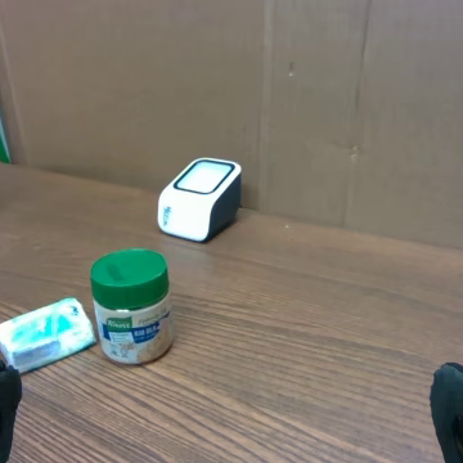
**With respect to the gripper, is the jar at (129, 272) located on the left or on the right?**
left

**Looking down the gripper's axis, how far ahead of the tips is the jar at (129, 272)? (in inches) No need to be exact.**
9 inches

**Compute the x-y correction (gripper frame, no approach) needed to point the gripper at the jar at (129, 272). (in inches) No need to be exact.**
4 inches to the left, 4 inches down

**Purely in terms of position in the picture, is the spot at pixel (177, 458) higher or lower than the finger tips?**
lower

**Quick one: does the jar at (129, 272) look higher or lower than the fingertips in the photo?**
higher

